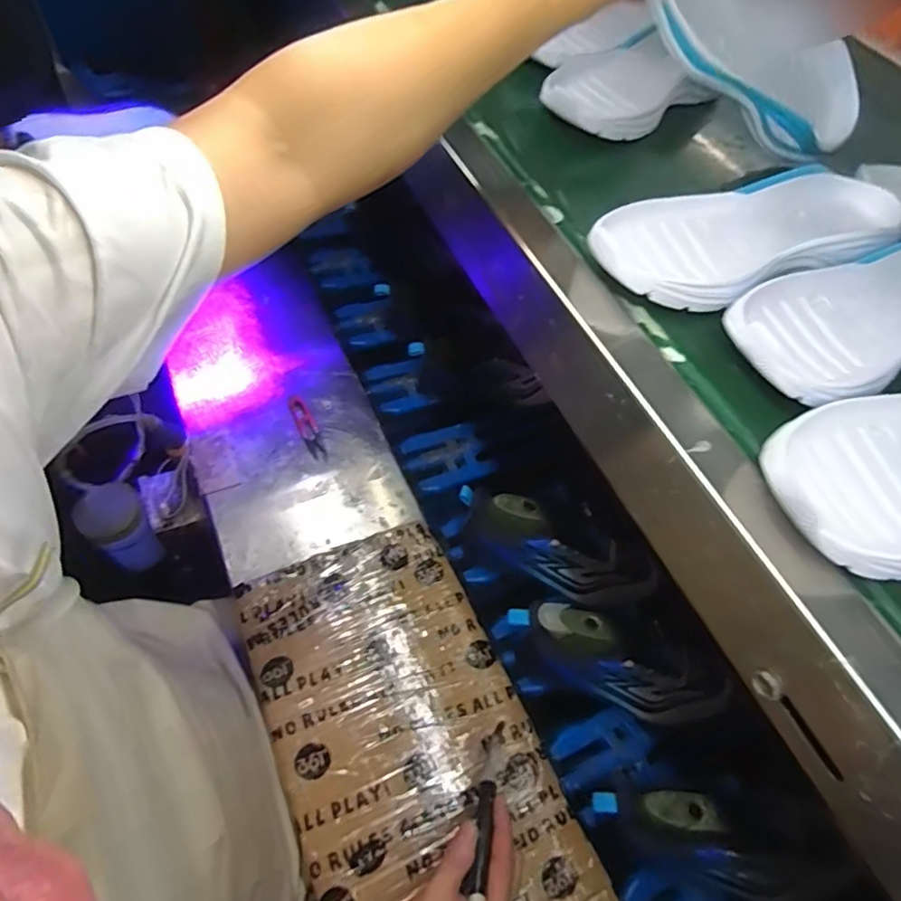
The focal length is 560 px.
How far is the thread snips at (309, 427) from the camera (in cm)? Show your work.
Edge pixels: (293, 396), (321, 458)
Real size ~ 9.0 cm
Apparent size = sqrt((321 - 293)**2 + (458 - 396)**2) = 68 px
Distance = focal length * real size / apparent size = 560 * 9.0 / 68 = 74.1 cm
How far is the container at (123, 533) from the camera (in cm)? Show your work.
Edge pixels: (94, 485), (138, 573)
Real size ~ 12.7 cm
Apparent size = sqrt((138 - 94)**2 + (573 - 485)**2) = 98 px
Distance = focal length * real size / apparent size = 560 * 12.7 / 98 = 72.6 cm
